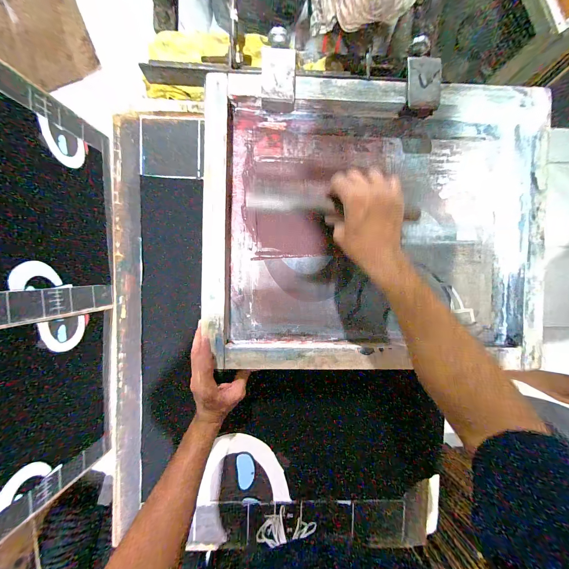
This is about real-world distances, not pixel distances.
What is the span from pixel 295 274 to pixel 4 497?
4.123 ft

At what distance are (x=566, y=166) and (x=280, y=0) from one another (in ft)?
5.554

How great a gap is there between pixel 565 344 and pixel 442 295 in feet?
4.803

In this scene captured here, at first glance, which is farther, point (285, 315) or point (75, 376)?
point (75, 376)

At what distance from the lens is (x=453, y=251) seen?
1.474 ft

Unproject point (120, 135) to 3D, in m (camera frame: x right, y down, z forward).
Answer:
(-0.285, -0.259, 0.431)

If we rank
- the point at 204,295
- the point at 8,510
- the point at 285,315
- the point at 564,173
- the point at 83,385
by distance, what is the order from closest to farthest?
the point at 204,295, the point at 285,315, the point at 8,510, the point at 83,385, the point at 564,173

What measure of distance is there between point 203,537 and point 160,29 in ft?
3.069

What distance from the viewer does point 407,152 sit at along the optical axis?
0.439 meters

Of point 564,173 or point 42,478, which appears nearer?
point 42,478

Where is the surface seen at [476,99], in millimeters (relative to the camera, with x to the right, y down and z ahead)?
(318, -307, 412)

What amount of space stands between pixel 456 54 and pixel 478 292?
0.960m

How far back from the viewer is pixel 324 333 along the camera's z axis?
0.436 metres

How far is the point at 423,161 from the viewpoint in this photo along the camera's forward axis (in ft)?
1.450

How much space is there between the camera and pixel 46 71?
107.4 cm

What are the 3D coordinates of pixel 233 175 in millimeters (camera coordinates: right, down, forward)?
(-88, -187, 425)

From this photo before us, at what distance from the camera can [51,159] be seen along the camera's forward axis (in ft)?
2.989

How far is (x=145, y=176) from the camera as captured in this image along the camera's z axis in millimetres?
426

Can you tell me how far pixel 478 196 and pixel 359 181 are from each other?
27.6cm

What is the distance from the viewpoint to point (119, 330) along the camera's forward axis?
17.89 inches

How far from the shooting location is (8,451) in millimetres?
884

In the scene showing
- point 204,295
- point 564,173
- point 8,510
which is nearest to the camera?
point 204,295

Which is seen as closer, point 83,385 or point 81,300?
point 81,300
